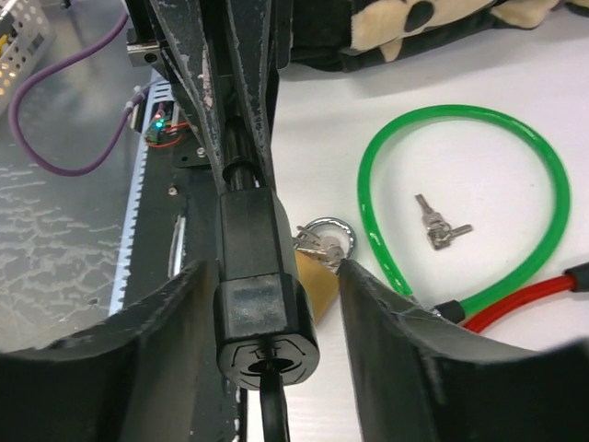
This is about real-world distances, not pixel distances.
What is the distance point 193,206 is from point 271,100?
23.6cm

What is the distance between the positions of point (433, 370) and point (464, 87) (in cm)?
44.6

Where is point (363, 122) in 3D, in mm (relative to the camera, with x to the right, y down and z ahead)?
(75, -106, 435)

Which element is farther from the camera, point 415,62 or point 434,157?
point 415,62

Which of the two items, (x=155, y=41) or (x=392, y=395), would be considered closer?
(x=392, y=395)

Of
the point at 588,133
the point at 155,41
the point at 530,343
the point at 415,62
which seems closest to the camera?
the point at 155,41

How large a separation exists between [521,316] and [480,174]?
0.138 metres

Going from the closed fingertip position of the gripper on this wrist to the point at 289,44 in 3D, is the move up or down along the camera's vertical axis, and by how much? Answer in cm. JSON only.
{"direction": "up", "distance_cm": 10.2}

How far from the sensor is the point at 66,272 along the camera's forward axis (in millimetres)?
388

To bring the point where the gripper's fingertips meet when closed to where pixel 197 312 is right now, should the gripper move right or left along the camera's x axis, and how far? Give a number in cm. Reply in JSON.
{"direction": "left", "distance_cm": 2.3}

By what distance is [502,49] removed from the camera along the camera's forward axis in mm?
461

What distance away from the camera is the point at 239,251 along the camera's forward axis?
0.110 meters

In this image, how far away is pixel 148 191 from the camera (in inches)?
16.58

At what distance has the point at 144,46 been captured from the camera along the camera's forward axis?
7.24 inches

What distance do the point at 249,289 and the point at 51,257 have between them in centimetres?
38.3

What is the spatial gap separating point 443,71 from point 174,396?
462mm

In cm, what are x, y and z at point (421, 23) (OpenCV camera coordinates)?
(12.5, -19.6, 39.8)

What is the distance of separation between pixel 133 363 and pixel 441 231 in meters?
0.334

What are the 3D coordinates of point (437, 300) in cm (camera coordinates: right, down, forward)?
(12.0, 6.7, 33.9)

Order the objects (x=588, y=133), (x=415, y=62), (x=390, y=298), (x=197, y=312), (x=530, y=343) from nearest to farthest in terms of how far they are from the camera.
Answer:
(x=390, y=298), (x=197, y=312), (x=530, y=343), (x=588, y=133), (x=415, y=62)

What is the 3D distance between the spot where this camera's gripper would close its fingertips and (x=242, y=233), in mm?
37

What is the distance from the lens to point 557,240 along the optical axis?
339 millimetres

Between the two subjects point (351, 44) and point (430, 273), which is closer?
point (430, 273)

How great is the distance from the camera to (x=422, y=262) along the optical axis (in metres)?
0.356

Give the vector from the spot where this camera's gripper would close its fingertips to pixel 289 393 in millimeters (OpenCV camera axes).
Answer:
(3, 121, 169)

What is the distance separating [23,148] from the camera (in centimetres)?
47.4

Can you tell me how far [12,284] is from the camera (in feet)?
1.273
